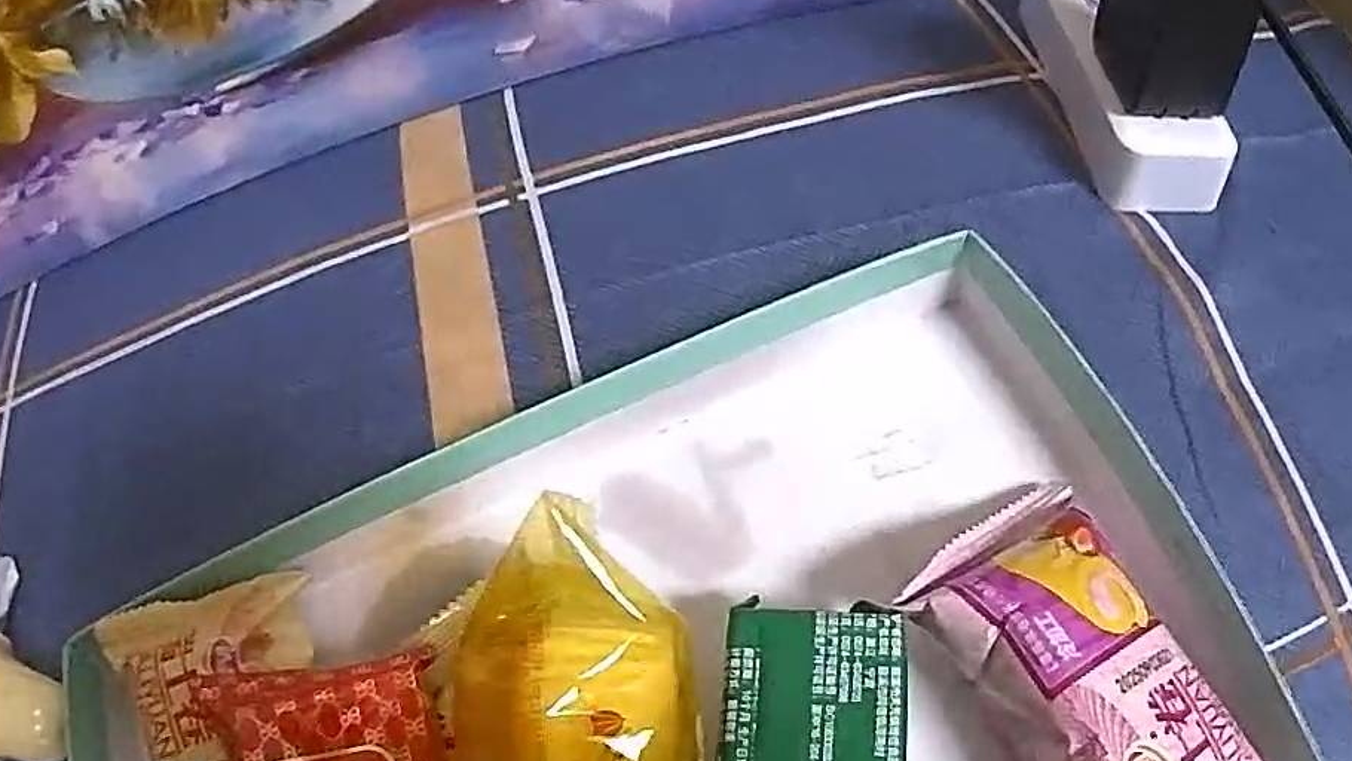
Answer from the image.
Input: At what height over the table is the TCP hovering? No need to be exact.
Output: 96 mm
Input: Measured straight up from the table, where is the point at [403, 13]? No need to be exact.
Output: 46 mm
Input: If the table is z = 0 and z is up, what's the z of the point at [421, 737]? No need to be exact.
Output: 35 mm
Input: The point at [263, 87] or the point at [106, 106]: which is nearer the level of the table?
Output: The point at [263, 87]
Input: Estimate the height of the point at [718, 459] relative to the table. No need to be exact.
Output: 0 mm
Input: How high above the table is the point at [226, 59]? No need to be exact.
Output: 55 mm
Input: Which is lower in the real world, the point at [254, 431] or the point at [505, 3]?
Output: The point at [254, 431]
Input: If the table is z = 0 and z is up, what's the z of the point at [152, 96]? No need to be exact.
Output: 55 mm
